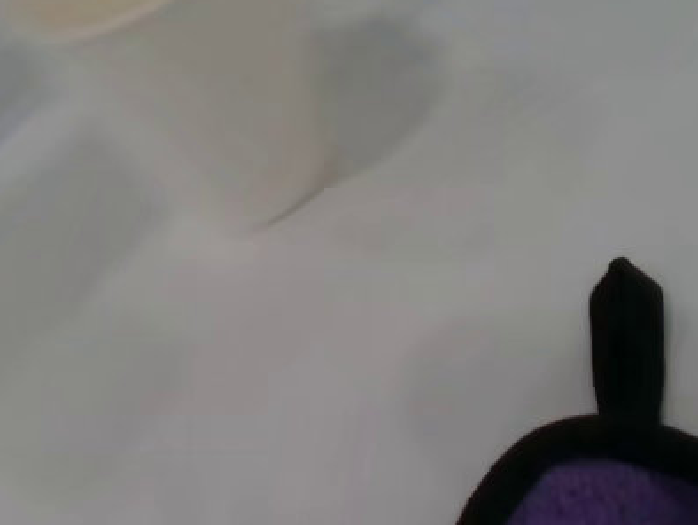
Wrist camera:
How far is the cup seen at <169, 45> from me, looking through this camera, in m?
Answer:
0.248 m
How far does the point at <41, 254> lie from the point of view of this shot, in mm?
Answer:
331 mm
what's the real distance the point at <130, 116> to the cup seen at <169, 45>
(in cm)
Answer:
2.6 cm
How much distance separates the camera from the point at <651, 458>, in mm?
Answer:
202 mm
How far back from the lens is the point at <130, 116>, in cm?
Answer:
26.7 cm
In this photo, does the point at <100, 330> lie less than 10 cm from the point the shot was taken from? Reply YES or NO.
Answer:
NO
